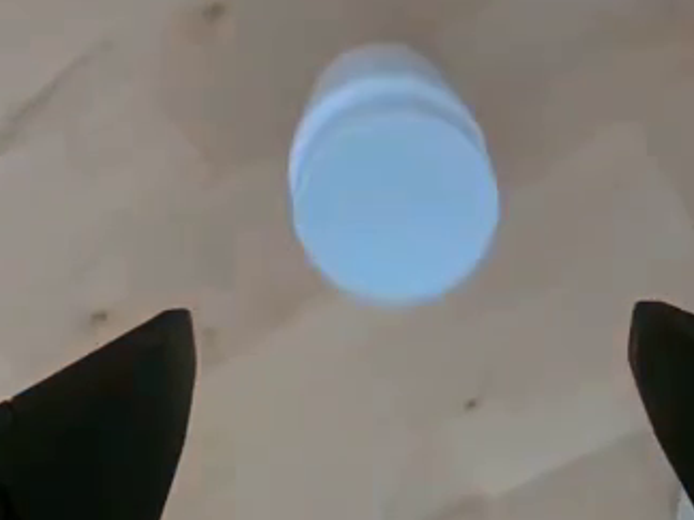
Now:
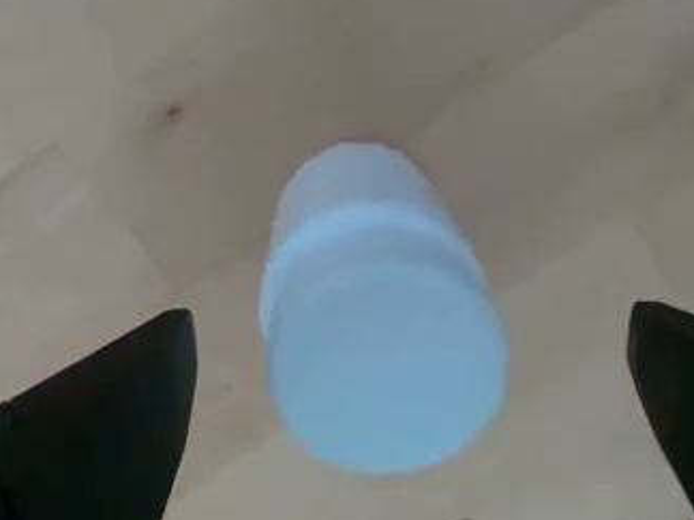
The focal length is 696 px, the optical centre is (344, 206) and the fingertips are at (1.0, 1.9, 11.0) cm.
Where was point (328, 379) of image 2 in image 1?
[342, 213]
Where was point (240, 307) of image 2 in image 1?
[274, 188]
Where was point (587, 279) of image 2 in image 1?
[591, 182]
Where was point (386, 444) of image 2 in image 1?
[390, 273]
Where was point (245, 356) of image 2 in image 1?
[279, 229]
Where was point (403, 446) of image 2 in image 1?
[404, 276]
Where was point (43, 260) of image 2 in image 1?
[98, 148]
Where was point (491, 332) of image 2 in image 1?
[481, 183]
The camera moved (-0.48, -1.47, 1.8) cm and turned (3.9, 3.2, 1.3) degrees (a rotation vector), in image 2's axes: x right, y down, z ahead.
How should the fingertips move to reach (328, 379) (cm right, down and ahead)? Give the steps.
Same point in image 1: (342, 213)
Lens distortion: small
Corrected for the turn = (342, 213) rotated by (-3.9, -3.2, -1.3) degrees = (304, 261)
Shift in y = 261 - 379 = -118 px
Pixels from centre = 261 - 206 = 55 px
Depth = (focal length · move down - pixels from centre · move ahead) / shift = (696 · (-1.47) - 55 · 1.8) / (-118) = (-1023.12 - 99) / (-118) = -1122.12 / (-118) = 9.5 cm
Right of the camera = (x - centre x) · depth / focal length = (328 - 344) · 9.5 / 696 = -0.2 cm
Down from the camera = (y - centre y) · depth / focal length = (379 - 206) · 9.5 / 696 = 2.4 cm
From the fingertips = (right, down, depth) - fingertips = (-0.2, 2.4, 9.5) - (1.0, 1.9, 11.0) = (-1.2, 0.5, -1.5) cm
Between the fingers? yes
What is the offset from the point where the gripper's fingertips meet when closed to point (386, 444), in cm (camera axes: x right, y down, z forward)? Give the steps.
Same point in image 1: (390, 273)
Lens distortion: small
Corrected for the turn = (390, 273) rotated by (-3.9, -3.2, -1.3) degrees = (353, 320)
Shift in y = 320 - 444 = -124 px
Pixels from centre = 320 - 206 = 114 px
Depth = (focal length · move down - pixels from centre · move ahead) / shift = (696 · (-1.47) - 114 · 1.8) / (-124) = (-1023.12 - 205.2) / (-124) = -1228.32 / (-124) = 9.9 cm
Right of the camera = (x - centre x) · depth / focal length = (386 - 344) · 9.9 / 696 = 0.6 cm
Down from the camera = (y - centre y) · depth / focal length = (444 - 206) · 9.9 / 696 = 3.4 cm
From the fingertips = (right, down, depth) - fingertips = (0.6, 3.4, 9.9) - (1.0, 1.9, 11.0) = (-0.4, 1.5, -1.1) cm
Between the fingers? maybe
